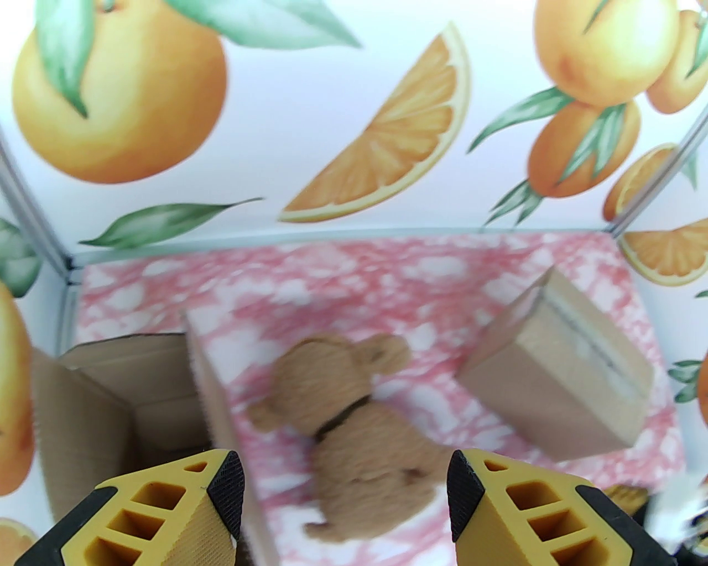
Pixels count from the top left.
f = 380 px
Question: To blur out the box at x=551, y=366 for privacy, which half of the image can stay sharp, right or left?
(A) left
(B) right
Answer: A

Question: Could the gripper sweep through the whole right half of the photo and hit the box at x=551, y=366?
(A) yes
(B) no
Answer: A

